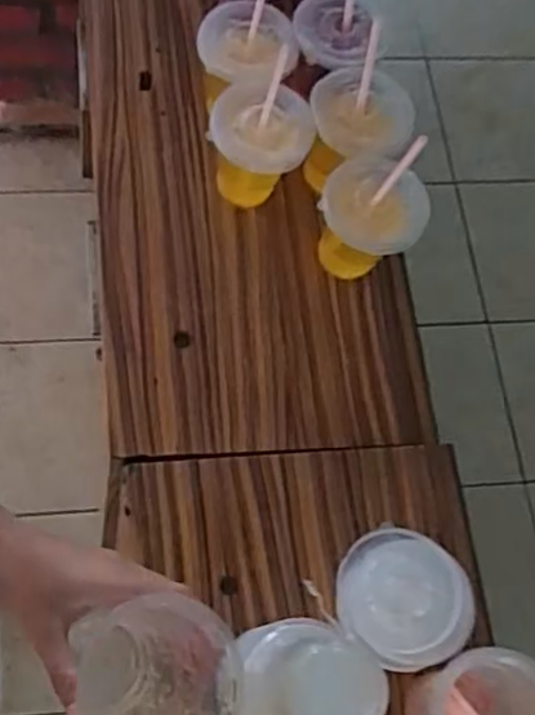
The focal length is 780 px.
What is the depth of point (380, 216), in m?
0.638
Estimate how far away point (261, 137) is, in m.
0.666
